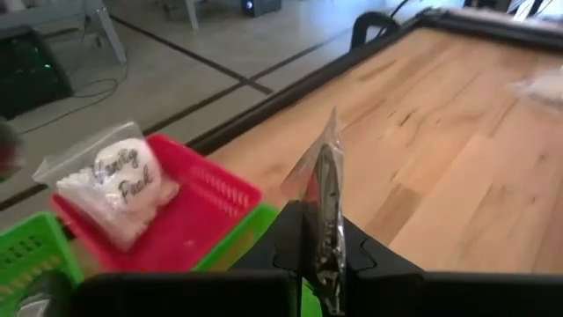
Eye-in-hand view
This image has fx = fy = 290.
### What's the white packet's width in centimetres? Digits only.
9.1

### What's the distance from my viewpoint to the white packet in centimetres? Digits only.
24.7

